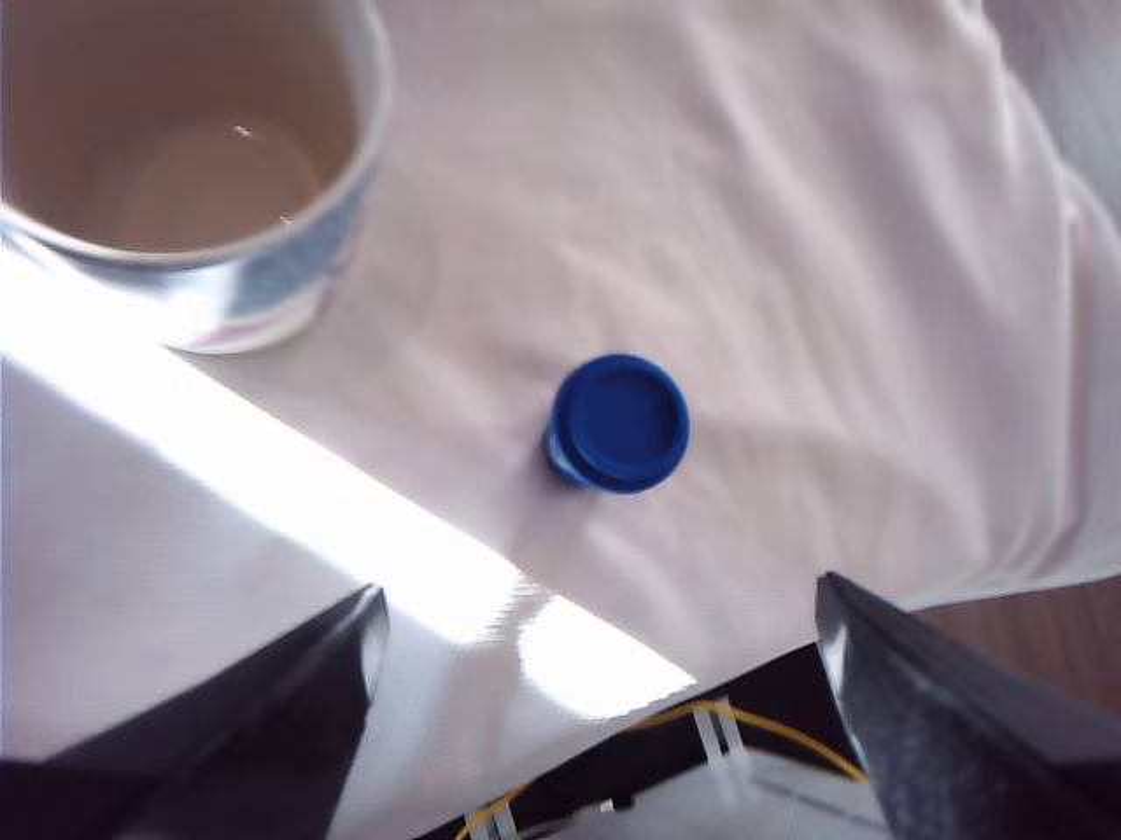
Q1. To get the blue coffee capsule at (619, 420) sliding away from the blue coffee cup, which side of it do I hit, right or left, camera view?
A1. left

Q2. Facing the lens head-on, would the blue coffee cup be off to your right or left?
A2. right

Q3. If the items were listed from top to bottom as they appear in the image, would the blue coffee cup come before the blue coffee capsule at (619, 420)?
A3. yes

